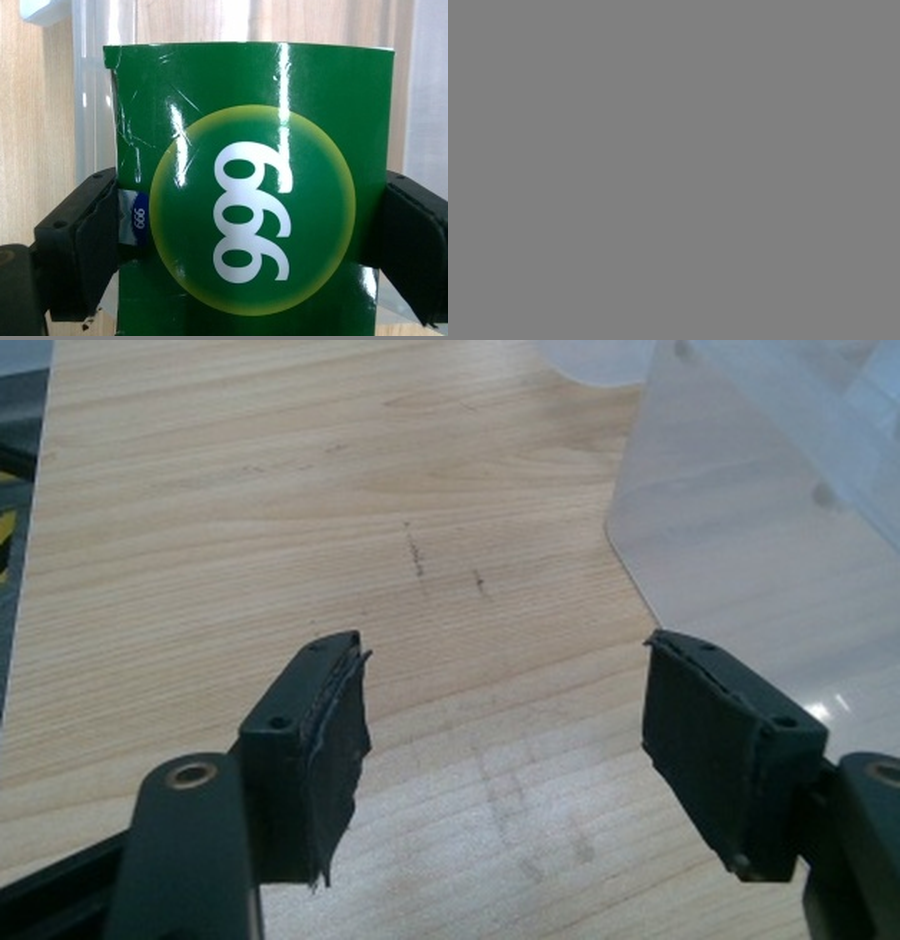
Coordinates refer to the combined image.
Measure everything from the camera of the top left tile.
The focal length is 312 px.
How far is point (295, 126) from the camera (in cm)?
7.3
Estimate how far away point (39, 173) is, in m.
0.20
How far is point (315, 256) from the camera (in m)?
0.08
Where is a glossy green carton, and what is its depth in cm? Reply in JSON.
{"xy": [251, 122], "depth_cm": 7.2}
